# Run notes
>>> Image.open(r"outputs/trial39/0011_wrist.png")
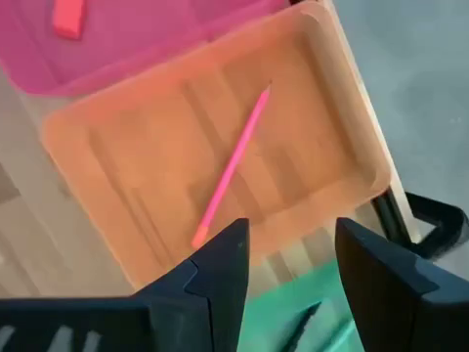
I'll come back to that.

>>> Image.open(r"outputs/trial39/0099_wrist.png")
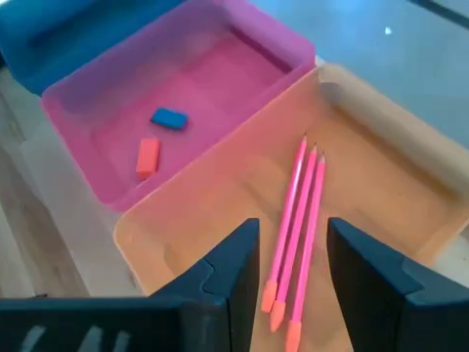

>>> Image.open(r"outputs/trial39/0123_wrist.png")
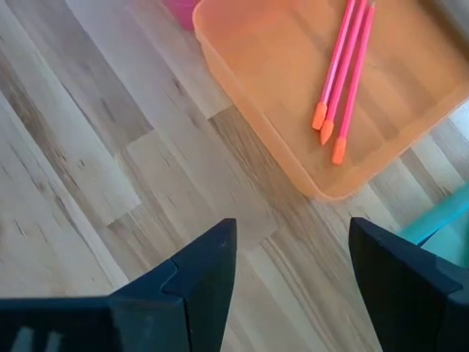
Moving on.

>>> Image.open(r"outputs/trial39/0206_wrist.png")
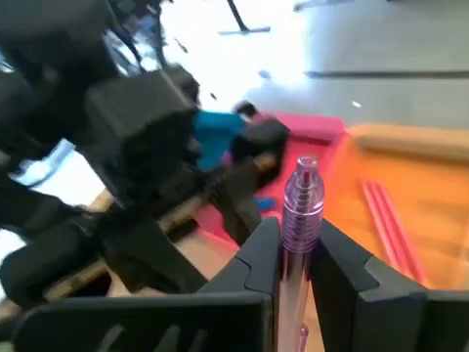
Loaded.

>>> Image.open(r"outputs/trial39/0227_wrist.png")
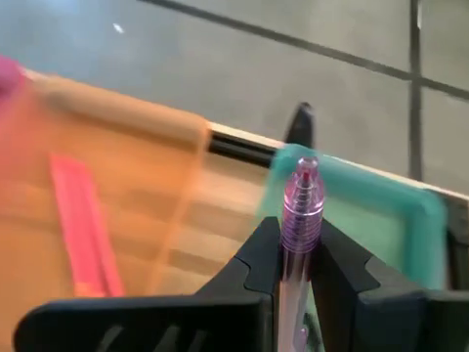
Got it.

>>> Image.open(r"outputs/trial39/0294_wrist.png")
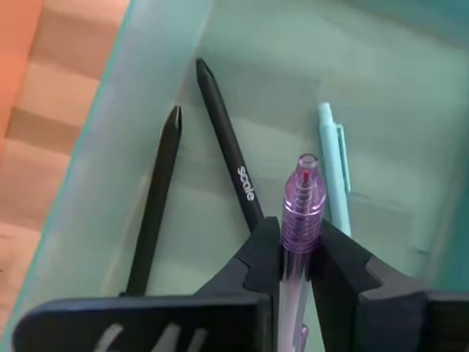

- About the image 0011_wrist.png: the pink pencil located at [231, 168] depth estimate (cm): 33.5
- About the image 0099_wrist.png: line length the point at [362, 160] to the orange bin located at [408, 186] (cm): 5.0
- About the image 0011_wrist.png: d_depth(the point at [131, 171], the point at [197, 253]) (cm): 25.0
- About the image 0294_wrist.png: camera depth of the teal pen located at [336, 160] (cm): 17.0
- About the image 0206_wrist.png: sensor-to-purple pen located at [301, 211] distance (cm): 7.9
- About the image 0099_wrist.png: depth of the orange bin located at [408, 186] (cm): 29.3
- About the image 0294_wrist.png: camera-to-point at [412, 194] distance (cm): 17.6
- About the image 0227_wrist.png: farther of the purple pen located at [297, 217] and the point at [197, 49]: point at [197, 49]
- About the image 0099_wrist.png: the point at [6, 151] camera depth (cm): 44.6
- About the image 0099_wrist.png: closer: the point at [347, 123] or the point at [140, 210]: point at [140, 210]
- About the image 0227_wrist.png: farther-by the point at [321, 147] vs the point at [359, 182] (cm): 108.8
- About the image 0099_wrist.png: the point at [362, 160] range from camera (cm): 31.6
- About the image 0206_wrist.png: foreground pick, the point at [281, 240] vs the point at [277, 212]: point at [281, 240]
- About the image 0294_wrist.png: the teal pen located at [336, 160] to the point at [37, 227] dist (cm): 16.8
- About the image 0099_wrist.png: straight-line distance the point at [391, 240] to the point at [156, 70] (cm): 36.7
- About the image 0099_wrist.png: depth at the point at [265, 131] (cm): 32.1
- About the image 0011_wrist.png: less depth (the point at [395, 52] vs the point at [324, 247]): point at [324, 247]
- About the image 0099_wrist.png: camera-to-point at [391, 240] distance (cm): 27.4
